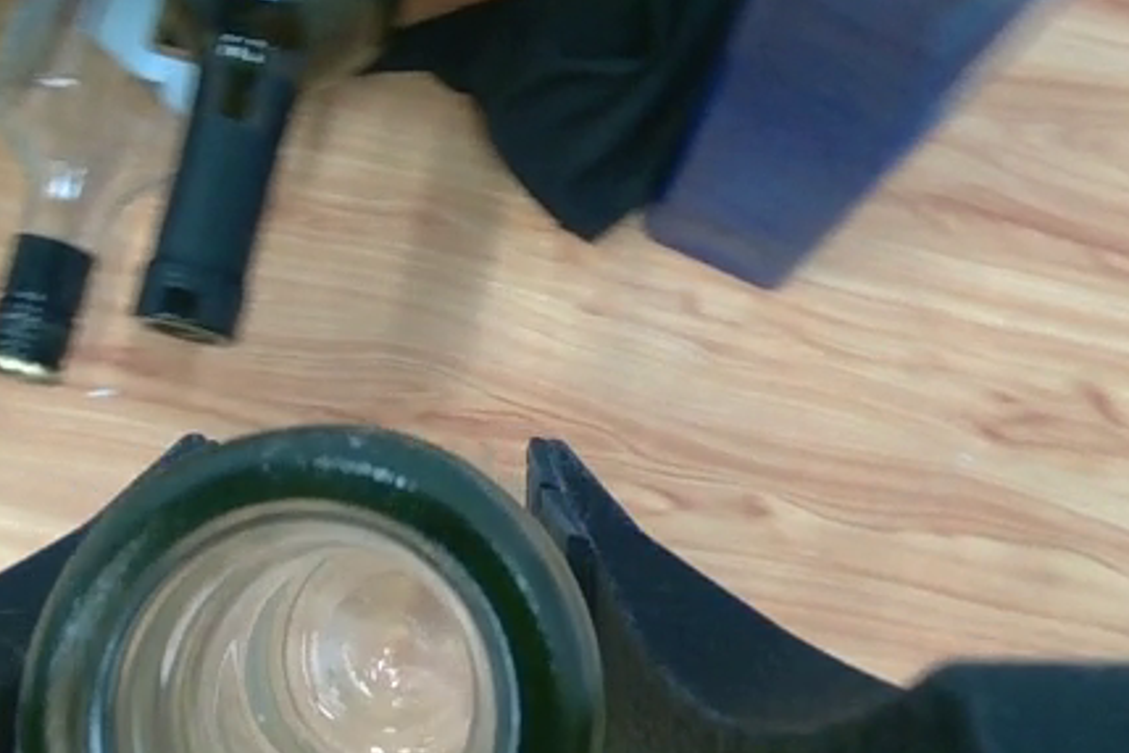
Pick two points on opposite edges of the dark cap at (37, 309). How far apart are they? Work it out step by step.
True span ~ 4.6 cm
Opposite edges: (16, 374), (59, 241)
Span in the image = sqrt((59 - 16)**2 + (374 - 241)**2) = 140 px
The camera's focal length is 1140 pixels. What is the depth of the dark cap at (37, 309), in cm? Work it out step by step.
Depth = focal length * true span / span in the image = 1140 * 4.6 / 140 = 37.5 cm
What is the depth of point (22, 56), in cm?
38.5
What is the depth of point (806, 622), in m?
0.421
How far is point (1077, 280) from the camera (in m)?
0.446
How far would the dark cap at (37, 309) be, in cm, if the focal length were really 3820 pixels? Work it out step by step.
Depth = focal length * true span / span in the image = 3820 * 4.6 / 140 = 125.5 cm
